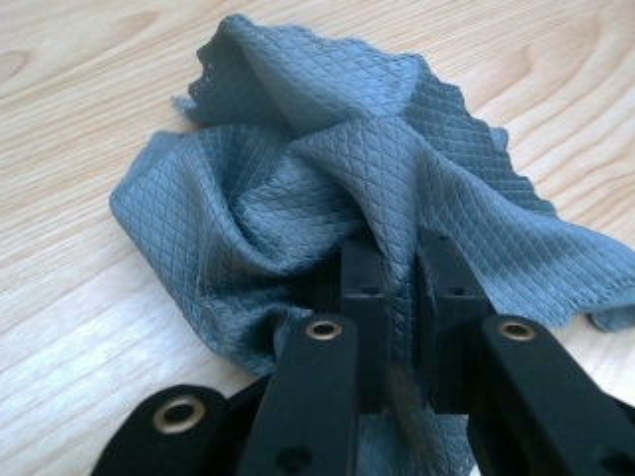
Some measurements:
is the spot at 88,363 closer than 2.5 in to the camera
No
is the spot at 54,288 closer than 9 in to the camera
Yes
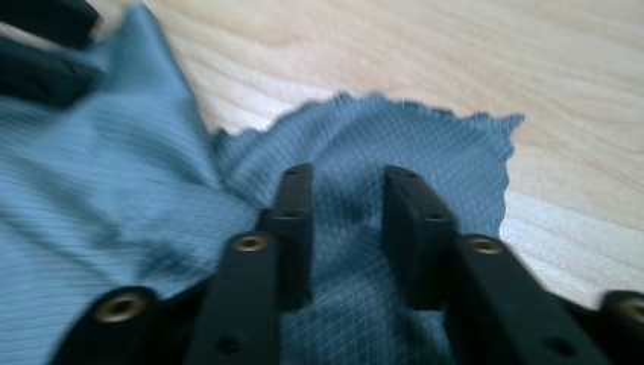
is the spot at 386,26 closer than 8 in to the camera
Yes
is the spot at 547,101 closer than 2.8 in to the camera
No
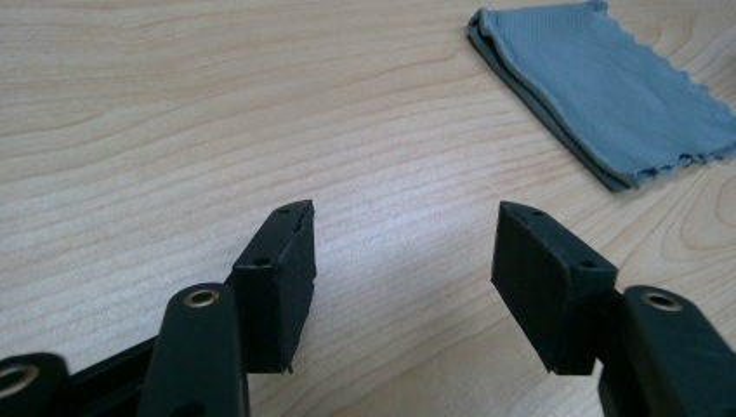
is the spot at 360,205 closer than 10 in to the camera
Yes
is the spot at 25,344 closer than 1 in to the camera
No
